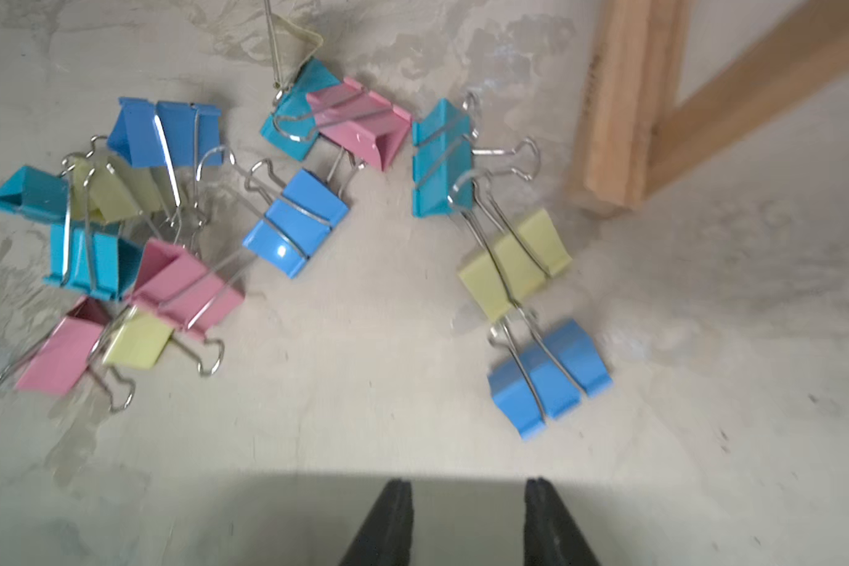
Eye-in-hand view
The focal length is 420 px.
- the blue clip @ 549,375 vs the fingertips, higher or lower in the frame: higher
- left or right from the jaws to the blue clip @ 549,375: right
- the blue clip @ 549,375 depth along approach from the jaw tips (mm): 92
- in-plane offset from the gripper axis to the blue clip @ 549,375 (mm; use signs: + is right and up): 37, -40
